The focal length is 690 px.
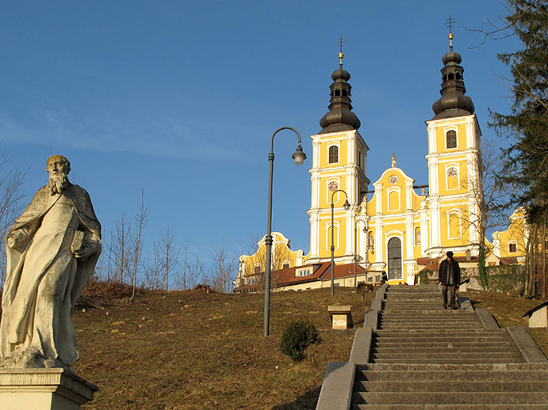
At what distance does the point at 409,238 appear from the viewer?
71.0 meters

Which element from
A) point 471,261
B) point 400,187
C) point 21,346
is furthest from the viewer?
point 400,187

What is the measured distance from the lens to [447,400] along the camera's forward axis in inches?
366

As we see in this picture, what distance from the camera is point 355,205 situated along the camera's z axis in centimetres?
7380

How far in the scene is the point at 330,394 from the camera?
8944 mm

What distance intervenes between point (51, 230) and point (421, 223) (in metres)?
66.1

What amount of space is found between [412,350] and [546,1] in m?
12.1

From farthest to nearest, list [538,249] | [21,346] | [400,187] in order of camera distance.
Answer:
[400,187] > [538,249] > [21,346]

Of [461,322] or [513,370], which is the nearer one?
[513,370]

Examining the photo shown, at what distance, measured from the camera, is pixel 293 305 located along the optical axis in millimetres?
22999

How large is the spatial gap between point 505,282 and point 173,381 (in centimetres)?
2633

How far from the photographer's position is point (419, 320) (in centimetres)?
1809

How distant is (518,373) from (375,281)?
44.1 meters

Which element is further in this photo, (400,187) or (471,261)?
(400,187)

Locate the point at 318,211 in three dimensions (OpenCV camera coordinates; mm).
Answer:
(4678, 710, 72992)

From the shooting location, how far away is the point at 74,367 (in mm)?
13413

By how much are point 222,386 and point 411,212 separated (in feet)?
205

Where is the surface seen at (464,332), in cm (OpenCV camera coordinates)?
(423, 283, 1540)

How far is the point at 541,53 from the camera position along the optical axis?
2133 cm

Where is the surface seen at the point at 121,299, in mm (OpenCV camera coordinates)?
(-5562, 3462, 25338)

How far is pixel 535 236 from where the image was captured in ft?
93.5

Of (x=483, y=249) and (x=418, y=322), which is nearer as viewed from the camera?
(x=418, y=322)

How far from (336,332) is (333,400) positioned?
285 inches
